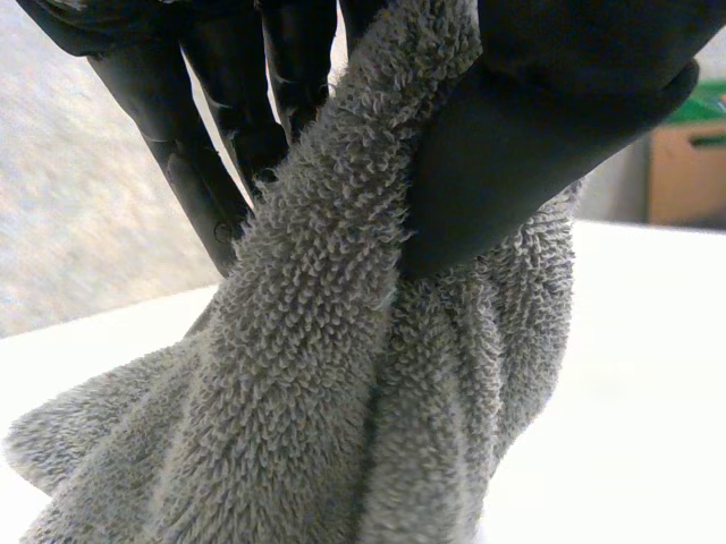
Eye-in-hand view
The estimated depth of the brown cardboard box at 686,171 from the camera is fifty-three inches.
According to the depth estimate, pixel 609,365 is eighteen inches from the camera.
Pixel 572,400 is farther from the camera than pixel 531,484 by three inches.
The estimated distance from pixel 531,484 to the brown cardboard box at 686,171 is fifty-five inches.
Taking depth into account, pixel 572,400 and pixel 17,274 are twenty-nine inches apart.
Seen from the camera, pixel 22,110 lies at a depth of twenty-four inches.
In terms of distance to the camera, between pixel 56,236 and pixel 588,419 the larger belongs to pixel 56,236.
